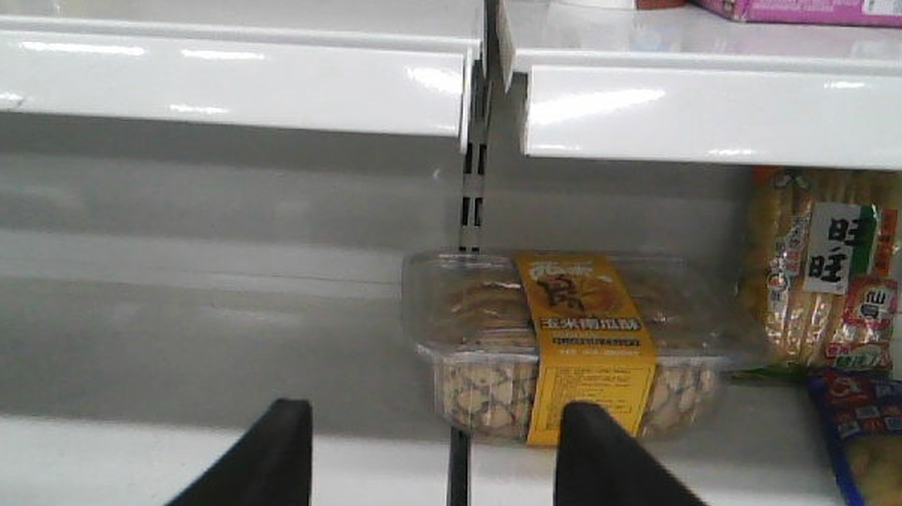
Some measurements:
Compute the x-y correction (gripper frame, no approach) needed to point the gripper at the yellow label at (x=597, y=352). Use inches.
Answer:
right 4.0 in and down 5.7 in
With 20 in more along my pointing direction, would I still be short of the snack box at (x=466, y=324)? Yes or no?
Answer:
no
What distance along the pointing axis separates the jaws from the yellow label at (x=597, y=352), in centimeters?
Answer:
~30.7 cm
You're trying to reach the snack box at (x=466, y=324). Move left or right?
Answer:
right
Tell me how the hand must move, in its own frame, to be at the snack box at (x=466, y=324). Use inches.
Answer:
right 0.9 in, down 5.6 in and forward 13.6 in
